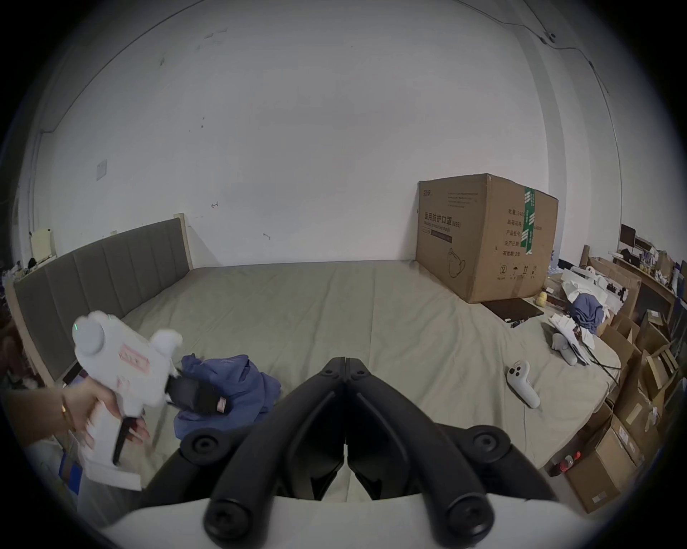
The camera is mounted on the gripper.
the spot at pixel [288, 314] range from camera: 65.1 cm
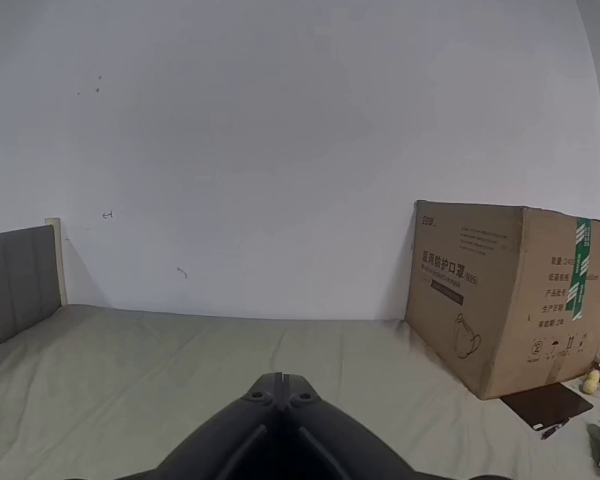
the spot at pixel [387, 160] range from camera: 115.1 cm
